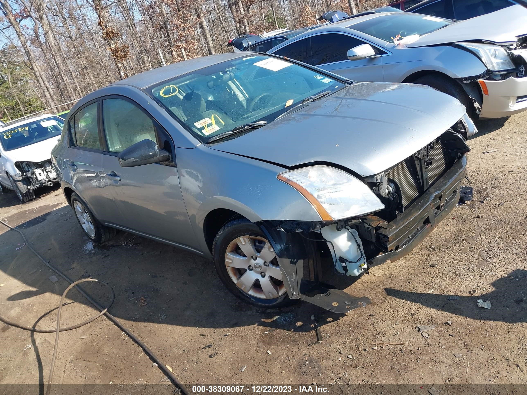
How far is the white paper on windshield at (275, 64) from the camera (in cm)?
412.1
